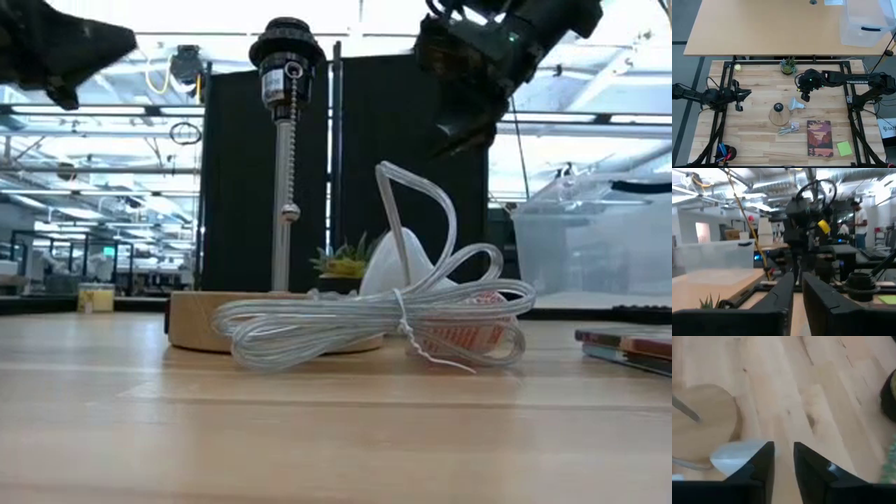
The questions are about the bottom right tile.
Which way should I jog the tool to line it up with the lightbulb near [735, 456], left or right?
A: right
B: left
B
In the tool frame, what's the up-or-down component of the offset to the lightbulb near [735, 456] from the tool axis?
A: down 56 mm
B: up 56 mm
A
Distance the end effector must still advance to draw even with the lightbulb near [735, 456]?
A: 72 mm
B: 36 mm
A
